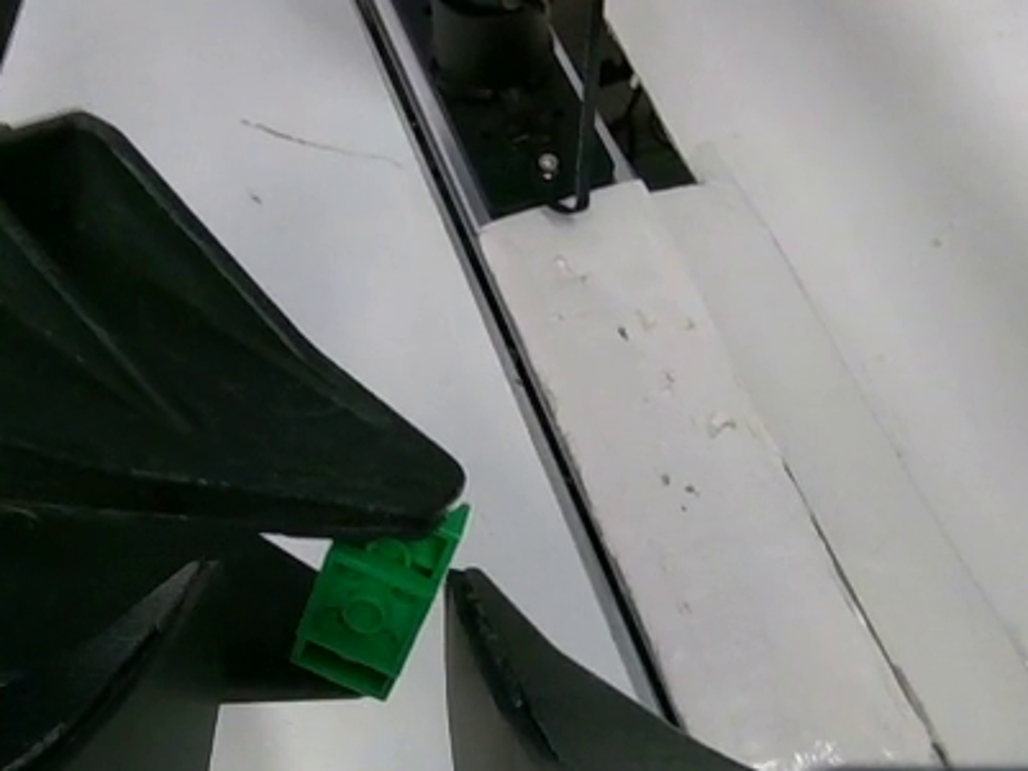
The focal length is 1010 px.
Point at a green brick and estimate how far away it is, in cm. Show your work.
Pixel: (375, 608)
Endpoints: (324, 561), (429, 608)
Size in pixels = √((429 − 324)² + (608 − 561)²) = 115 px
Actual size ≈ 1.6 cm
Distance = focal length × actual size ÷ size in pixels = 1010 × 1.6 ÷ 115 = 14.1 cm
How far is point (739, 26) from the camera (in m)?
0.569
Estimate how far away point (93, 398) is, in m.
0.126
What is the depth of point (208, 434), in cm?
12.6
